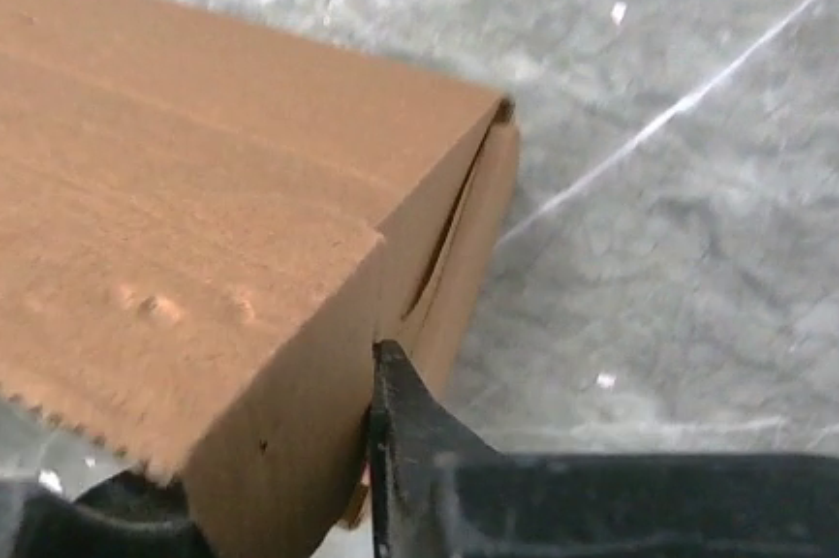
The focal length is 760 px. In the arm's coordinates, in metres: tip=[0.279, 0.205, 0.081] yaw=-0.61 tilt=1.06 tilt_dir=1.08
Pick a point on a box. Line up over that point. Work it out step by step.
Box: at (155, 216)
Where the gripper would land: (359, 345)
Error right in the image ≈ -0.021 m
Error up in the image ≈ 0.017 m
Image right, in the arm's axes = (cos(yaw), sin(yaw)) = (cos(-0.61), sin(-0.61)) = (0.820, -0.573)
Image up, in the arm's axes = (-sin(yaw), cos(yaw)) = (0.573, 0.820)
Move = error right × image right + error up × image up = -0.021 × (0.820, -0.573) + 0.017 × (0.573, 0.820) = (-0.007, 0.026) m
Goal = tip + move = (0.279, 0.205) + (-0.007, 0.026) = (0.272, 0.231) m
Distance to move = √((-0.007)² + 0.026²) = 0.027 m
Lined up to begin with (within 0.02 m)? 0.027 ≥ 0.02, so no
